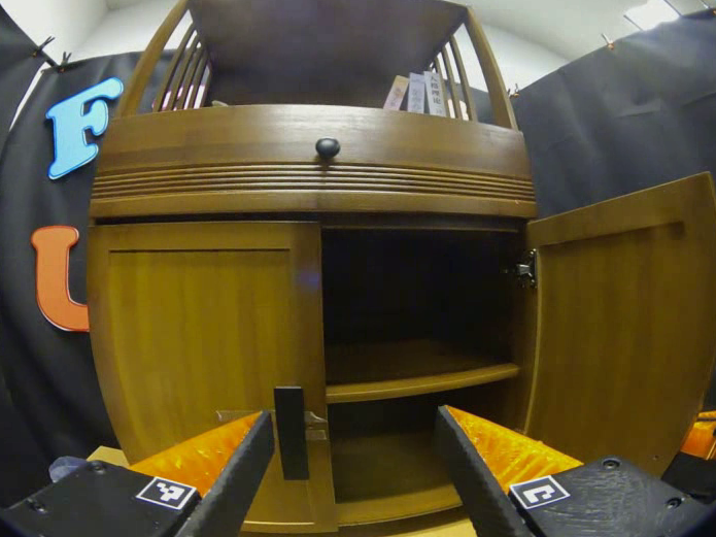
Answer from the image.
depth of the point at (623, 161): 0.615 m
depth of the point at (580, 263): 0.288 m
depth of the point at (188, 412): 0.299 m
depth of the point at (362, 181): 0.330 m
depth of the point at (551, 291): 0.330 m
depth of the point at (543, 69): 1.173 m
